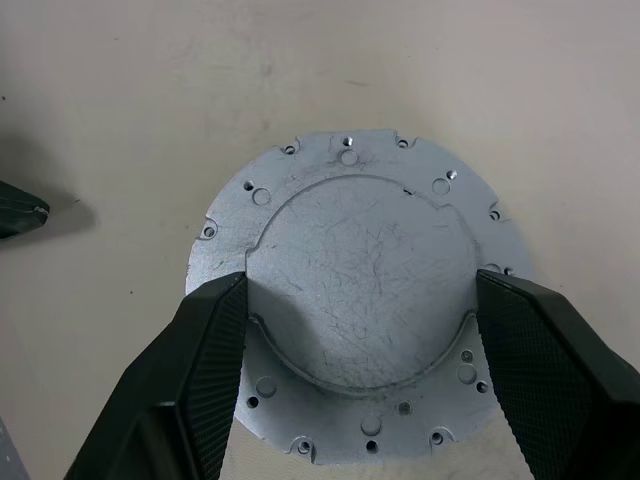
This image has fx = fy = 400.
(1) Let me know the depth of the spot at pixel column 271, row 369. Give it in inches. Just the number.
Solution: 3.7
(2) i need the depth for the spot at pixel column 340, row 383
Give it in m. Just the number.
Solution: 0.092
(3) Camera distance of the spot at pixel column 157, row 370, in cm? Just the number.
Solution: 6.2
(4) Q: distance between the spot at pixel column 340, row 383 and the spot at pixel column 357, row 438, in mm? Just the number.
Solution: 14
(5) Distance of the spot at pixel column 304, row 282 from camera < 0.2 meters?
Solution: yes
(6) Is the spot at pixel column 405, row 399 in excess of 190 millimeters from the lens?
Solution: no
